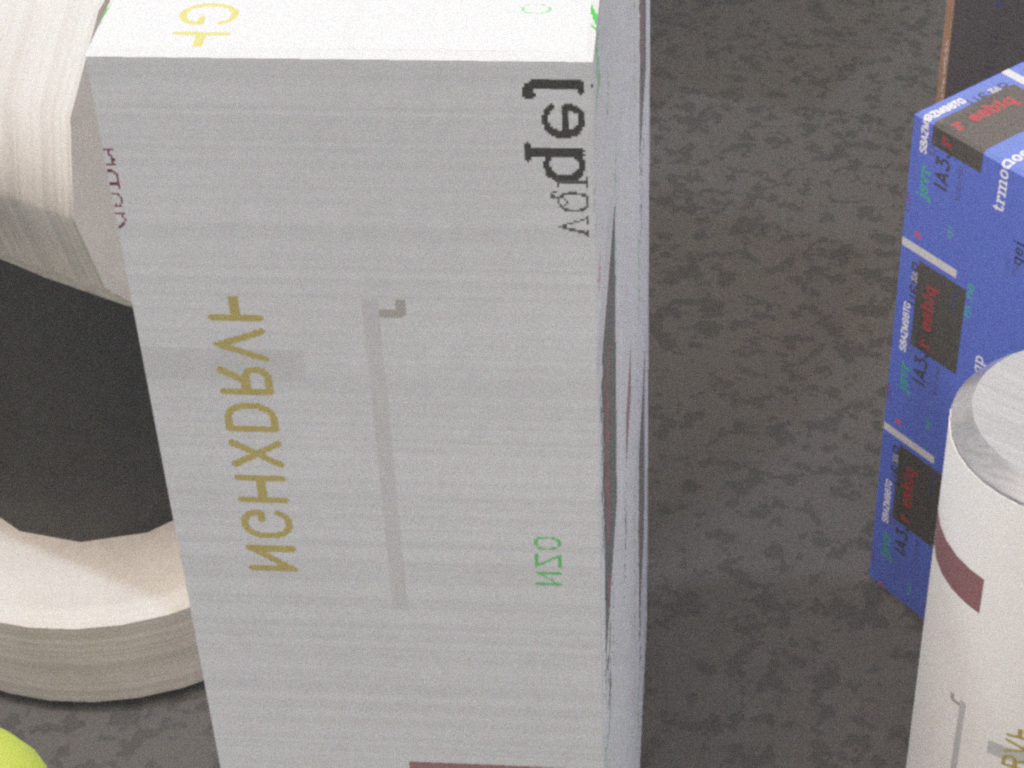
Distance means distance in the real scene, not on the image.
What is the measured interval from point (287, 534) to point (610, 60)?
7.5cm

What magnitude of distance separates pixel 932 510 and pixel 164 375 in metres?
0.317

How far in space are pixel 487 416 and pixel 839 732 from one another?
0.298 m

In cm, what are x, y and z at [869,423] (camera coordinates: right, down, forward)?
(10.6, 1.2, 62.5)

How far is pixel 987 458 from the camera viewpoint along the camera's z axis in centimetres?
41.3

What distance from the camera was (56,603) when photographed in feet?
1.738

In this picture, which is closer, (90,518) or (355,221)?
(355,221)

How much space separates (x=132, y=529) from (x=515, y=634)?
0.280m

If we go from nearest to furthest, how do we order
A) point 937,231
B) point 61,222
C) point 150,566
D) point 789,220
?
point 61,222, point 937,231, point 150,566, point 789,220

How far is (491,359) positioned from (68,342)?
272mm

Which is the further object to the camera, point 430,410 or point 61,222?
point 61,222

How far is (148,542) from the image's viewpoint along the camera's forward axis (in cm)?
54.6

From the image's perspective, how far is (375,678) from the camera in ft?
0.963

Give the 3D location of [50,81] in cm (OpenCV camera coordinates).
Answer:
(-9.5, -6.2, 43.4)

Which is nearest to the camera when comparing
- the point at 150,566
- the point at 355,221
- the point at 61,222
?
the point at 355,221

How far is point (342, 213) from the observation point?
243 millimetres

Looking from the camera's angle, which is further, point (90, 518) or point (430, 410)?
point (90, 518)

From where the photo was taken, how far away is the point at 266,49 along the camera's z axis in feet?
0.757

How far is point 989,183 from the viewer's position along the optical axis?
47.0 centimetres

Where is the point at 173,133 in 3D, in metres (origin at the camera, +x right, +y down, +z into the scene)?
(-0.038, -0.028, 0.238)

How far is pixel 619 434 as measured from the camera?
1.094ft

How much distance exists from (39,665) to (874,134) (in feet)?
1.184

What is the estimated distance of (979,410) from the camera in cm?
42.2
